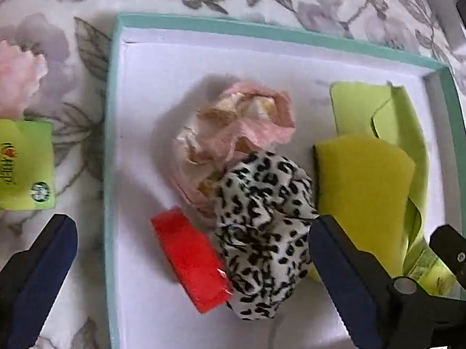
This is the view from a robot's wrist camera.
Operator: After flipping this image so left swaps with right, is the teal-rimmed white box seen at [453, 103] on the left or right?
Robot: left
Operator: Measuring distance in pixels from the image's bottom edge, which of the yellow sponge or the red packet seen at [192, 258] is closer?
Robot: the red packet
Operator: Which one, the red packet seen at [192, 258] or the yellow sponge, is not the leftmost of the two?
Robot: the yellow sponge
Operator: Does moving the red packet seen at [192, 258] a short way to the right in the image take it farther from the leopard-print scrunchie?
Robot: no
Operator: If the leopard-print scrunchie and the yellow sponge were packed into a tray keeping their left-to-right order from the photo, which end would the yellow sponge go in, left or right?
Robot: right
